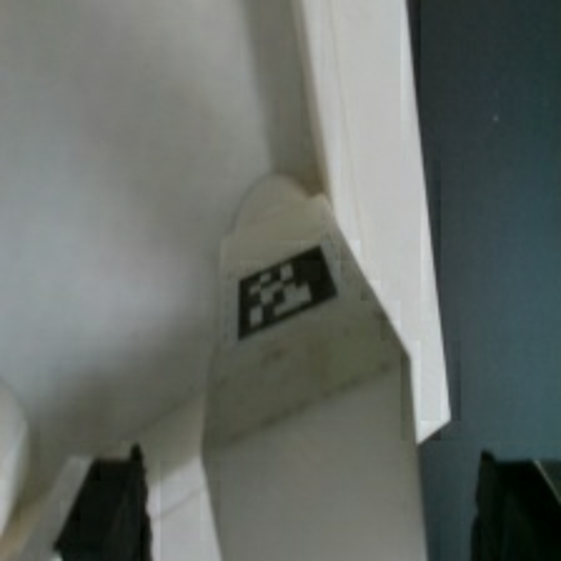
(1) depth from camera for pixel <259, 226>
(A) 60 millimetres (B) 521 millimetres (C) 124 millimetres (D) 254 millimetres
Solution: (C)
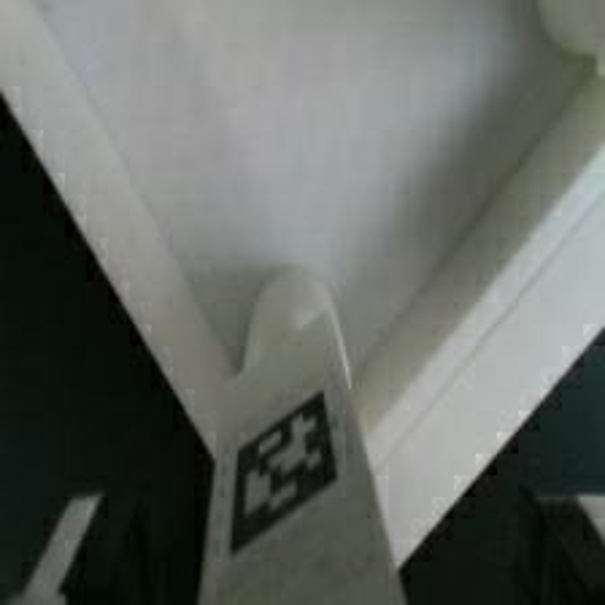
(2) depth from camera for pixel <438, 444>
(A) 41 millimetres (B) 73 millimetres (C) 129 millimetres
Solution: (C)
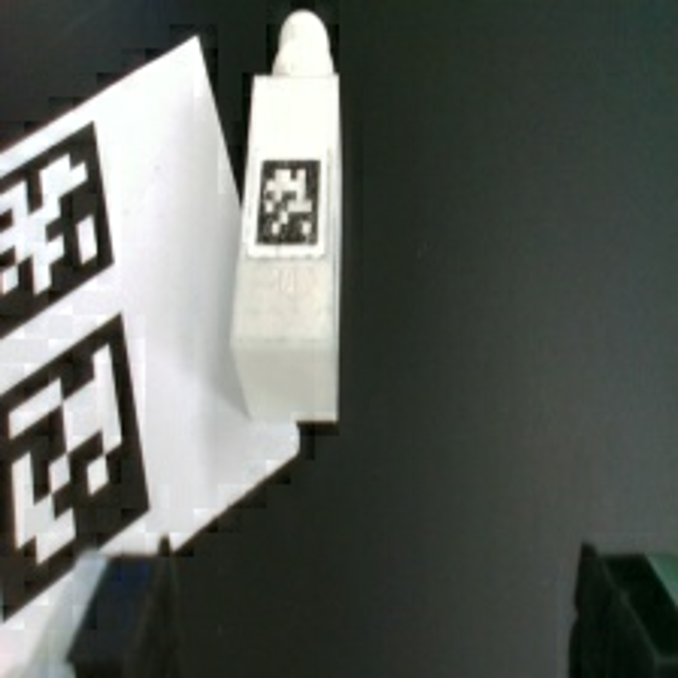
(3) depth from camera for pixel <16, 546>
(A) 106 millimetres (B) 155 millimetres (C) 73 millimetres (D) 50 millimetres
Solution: (B)
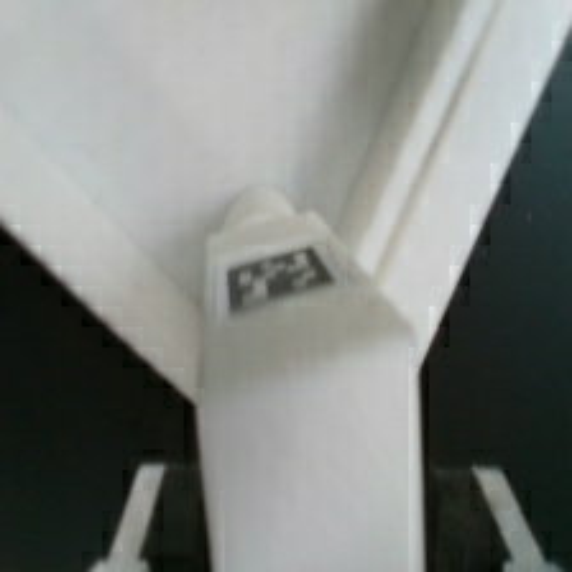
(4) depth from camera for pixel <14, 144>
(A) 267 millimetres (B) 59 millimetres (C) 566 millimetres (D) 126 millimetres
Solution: (D)
